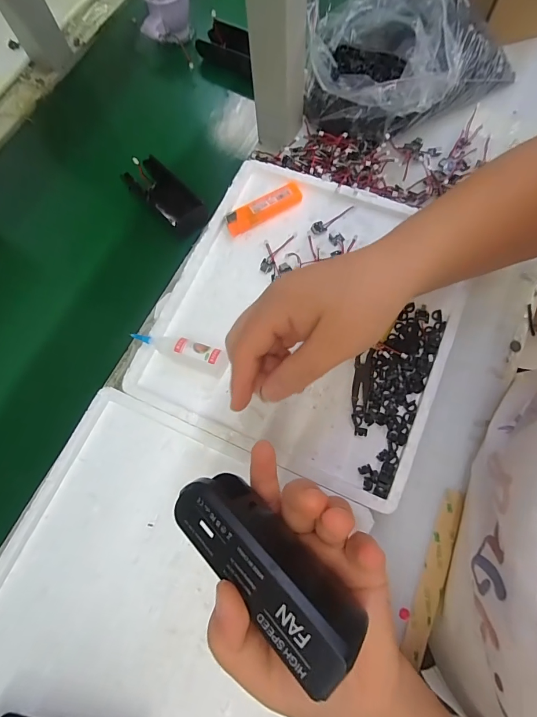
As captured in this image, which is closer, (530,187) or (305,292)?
(305,292)

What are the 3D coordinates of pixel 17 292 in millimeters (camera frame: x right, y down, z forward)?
(-303, -79, 438)

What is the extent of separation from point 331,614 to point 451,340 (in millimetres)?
240

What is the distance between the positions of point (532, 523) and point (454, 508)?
10.4 cm

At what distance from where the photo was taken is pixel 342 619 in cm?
16.3

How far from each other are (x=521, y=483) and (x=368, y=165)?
331mm

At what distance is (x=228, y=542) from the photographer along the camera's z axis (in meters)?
0.175

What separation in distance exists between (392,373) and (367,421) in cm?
4.9

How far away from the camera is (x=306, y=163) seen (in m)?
0.393

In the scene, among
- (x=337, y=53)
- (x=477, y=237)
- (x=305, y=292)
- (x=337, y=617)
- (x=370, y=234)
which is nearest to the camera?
(x=337, y=617)

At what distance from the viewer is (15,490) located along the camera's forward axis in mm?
379

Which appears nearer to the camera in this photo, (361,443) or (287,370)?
(287,370)

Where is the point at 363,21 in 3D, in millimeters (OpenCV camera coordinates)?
(101, -355, 383)

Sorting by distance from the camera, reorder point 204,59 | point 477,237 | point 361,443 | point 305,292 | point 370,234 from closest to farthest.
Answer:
point 305,292
point 477,237
point 361,443
point 370,234
point 204,59

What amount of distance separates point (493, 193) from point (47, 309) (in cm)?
47.8

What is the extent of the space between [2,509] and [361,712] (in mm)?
364

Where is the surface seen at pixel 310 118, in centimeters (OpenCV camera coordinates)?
(4.9, -27.8, 42.0)

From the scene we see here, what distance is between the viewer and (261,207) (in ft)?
1.185

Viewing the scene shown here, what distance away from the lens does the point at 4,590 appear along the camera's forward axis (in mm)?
288

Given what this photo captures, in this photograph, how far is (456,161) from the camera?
39.7cm

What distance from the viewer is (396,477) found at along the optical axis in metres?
0.285

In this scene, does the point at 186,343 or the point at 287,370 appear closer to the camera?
the point at 287,370

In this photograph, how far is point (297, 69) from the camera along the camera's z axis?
0.369 m
